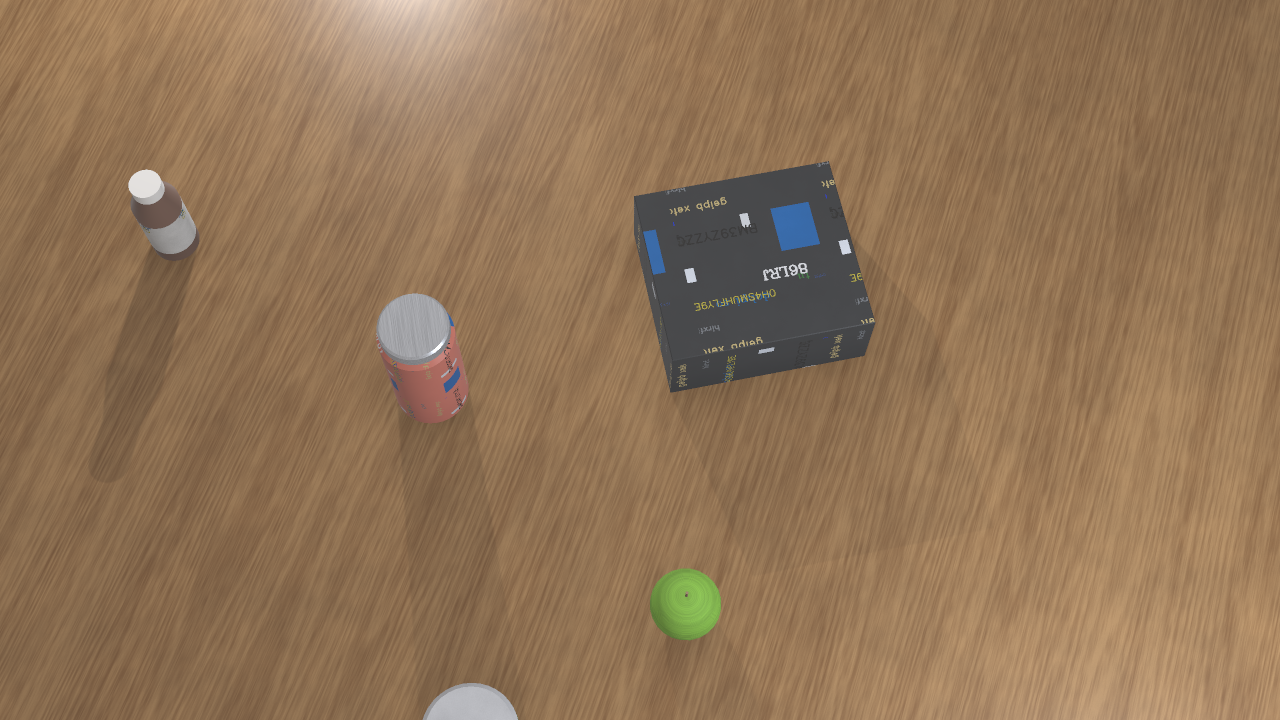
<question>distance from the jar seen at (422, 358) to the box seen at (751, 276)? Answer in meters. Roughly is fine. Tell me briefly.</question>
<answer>That's roughly 0.3 meters.</answer>
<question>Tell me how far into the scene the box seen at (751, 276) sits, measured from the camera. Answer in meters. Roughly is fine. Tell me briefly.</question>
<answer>Depth: 1.5 meters.</answer>
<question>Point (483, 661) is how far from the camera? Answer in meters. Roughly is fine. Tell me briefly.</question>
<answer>It's roughly 1.4 meters from the lens.</answer>
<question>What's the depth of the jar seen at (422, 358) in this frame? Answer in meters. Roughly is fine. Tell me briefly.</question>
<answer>1.4 meters or so.</answer>
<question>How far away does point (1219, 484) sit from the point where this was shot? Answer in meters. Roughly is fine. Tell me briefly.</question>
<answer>1.5 meters from the camera.</answer>
